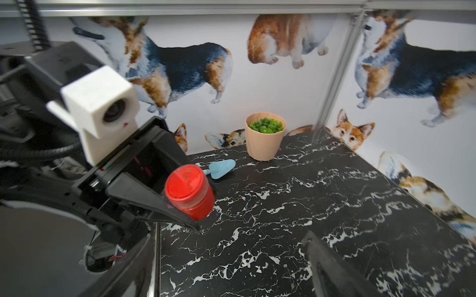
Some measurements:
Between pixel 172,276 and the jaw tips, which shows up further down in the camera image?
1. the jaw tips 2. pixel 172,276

2

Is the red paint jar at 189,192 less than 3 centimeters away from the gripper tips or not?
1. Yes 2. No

2

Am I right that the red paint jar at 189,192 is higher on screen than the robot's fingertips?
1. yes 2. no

1

